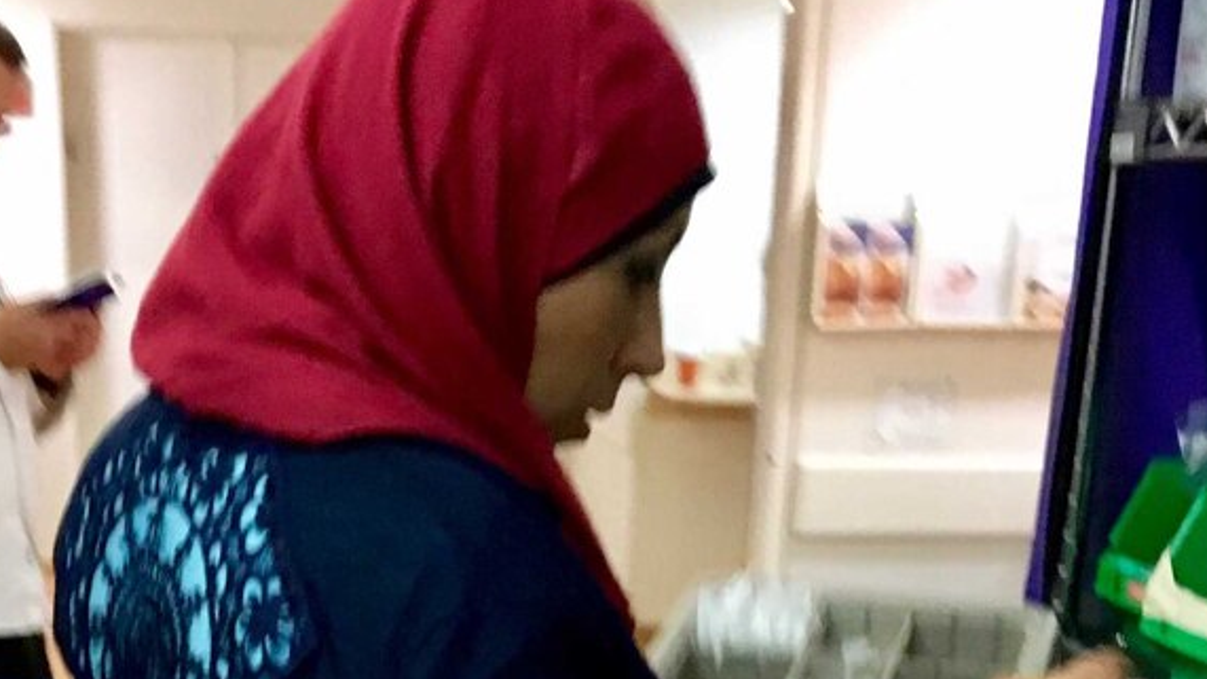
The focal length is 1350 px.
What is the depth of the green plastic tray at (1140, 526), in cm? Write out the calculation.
Opposite edges: (1179, 457), (1105, 603)
Actual size ≈ 13.8 cm
Size in pixels = √((1179 − 1105)² + (603 − 457)²) = 164 px
Depth = focal length × actual size / size in pixels = 1350 × 13.8 / 164 = 113.6 cm
